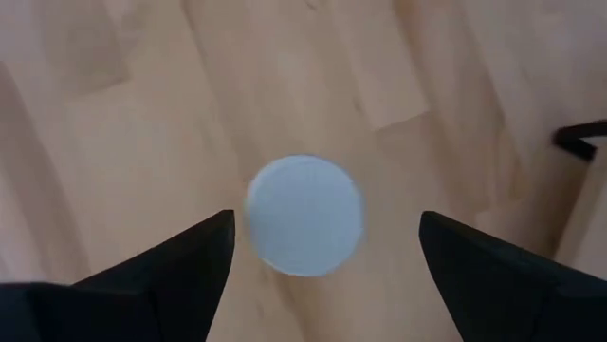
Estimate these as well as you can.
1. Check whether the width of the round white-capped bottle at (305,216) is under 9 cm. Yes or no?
Yes.
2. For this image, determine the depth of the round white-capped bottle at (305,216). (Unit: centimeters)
11 cm.
